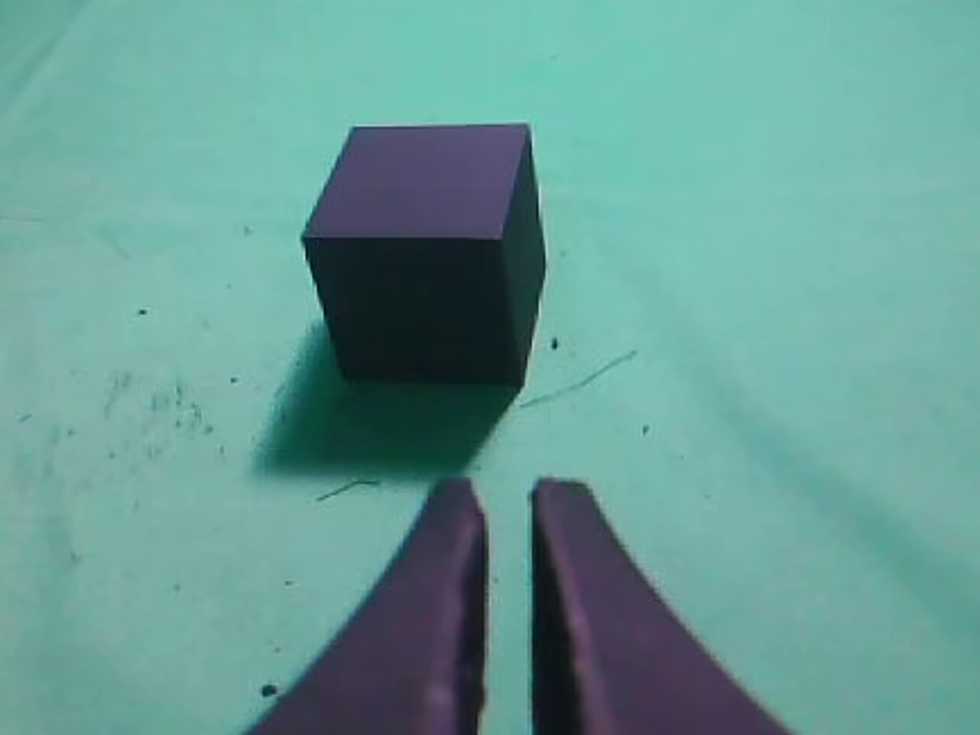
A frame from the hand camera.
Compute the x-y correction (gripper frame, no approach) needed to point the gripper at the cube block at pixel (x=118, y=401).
11.0 cm to the left, then 11.0 cm down
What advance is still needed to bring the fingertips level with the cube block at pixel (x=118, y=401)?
About 18.7 cm
